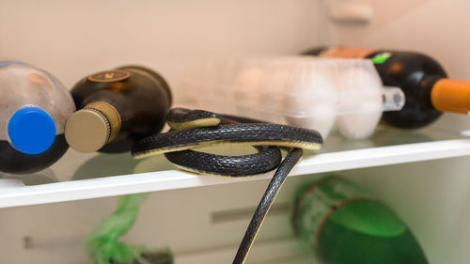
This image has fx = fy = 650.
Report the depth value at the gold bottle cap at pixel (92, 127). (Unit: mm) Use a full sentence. The gold bottle cap at pixel (92, 127) is at a depth of 447 millimeters.
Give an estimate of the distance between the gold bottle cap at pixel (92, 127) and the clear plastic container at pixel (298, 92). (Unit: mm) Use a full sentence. The real-world distance between the gold bottle cap at pixel (92, 127) and the clear plastic container at pixel (298, 92) is approximately 189 millimeters.
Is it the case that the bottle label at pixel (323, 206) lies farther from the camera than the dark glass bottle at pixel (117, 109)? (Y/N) Y
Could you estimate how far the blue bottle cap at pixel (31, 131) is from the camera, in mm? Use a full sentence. The camera sees the blue bottle cap at pixel (31, 131) at a depth of 443 millimeters.
